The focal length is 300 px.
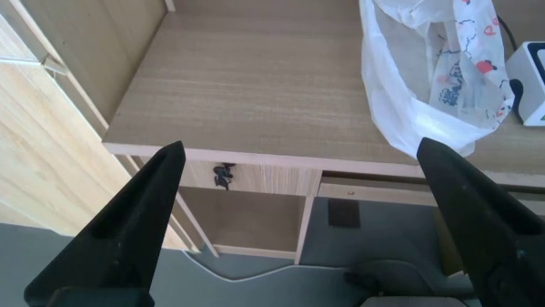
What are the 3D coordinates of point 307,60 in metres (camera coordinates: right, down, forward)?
(0.061, -0.162, 0.536)

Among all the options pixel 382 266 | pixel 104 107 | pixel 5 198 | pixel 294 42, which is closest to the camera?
pixel 104 107

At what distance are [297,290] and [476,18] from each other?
0.88 metres

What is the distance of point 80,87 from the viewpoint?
1.356 ft

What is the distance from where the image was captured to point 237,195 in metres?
1.02

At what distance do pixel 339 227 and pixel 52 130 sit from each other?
92.8 centimetres

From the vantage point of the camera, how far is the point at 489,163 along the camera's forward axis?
1.367 ft

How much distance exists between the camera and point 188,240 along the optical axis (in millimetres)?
940

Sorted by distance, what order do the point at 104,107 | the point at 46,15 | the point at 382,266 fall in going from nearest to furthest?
1. the point at 46,15
2. the point at 104,107
3. the point at 382,266

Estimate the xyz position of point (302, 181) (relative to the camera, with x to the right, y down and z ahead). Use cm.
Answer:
(5.1, 4.9, 50.8)

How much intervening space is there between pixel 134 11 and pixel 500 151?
61.1 centimetres

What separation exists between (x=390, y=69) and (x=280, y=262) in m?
0.84

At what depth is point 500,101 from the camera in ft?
1.31

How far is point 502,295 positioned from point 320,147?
13.75 inches

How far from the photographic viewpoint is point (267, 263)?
1043mm

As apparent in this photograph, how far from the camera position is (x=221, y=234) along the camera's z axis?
3.168 ft

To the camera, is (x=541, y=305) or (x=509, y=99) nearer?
(x=541, y=305)

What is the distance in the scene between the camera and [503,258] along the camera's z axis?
80 millimetres

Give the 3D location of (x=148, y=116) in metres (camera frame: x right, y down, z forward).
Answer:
(-0.187, -0.056, 0.458)

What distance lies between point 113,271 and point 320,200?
1131 millimetres

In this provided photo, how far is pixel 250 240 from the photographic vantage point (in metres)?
0.96

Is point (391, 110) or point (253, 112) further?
point (253, 112)

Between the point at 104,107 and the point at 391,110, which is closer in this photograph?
the point at 391,110
